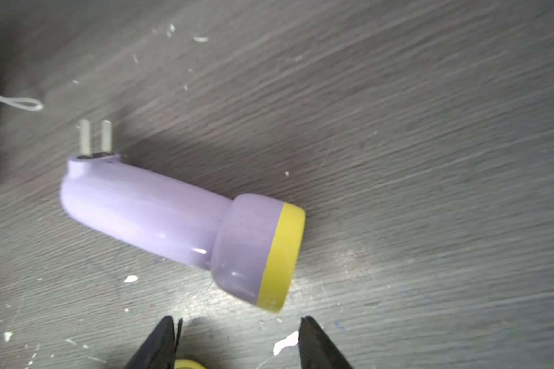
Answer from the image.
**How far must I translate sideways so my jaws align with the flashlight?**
Seen from the wrist camera, the flashlight is offset from the fingertips by 0.032 m to the left.

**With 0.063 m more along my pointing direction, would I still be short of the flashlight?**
nope

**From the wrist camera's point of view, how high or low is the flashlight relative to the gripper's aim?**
The gripper's vertical error to the flashlight, expressed in its own frame, is 0.029 m up.

